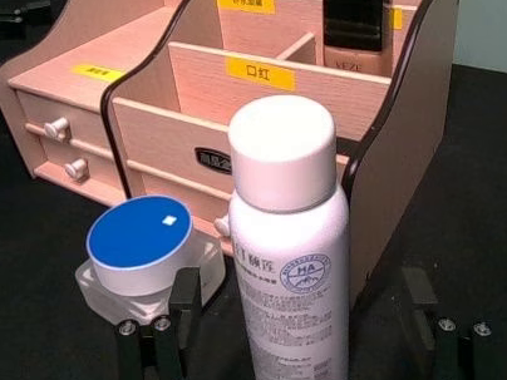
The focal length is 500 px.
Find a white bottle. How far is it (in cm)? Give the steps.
Pixel: (288, 212)
Opposite edges: (233, 242), (348, 237)
Apparent span = √((348 - 233)² + (242 - 237)²) = 115 px
Physical span ≈ 4.0 cm
Depth = focal length × physical span / apparent span = 500 × 4.0 / 115 = 17.4 cm
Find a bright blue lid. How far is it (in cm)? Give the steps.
Pixel: (146, 228)
Opposite edges: (88, 250), (188, 214)
Apparent span = √((188 - 88)² + (250 - 214)²) = 106 px
Physical span ≈ 5.2 cm
Depth = focal length × physical span / apparent span = 500 × 5.2 / 106 = 24.5 cm
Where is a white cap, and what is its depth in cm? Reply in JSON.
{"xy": [282, 138], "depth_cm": 15.6}
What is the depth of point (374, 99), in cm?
27.2
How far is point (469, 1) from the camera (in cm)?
48.5
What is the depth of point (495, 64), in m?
0.503
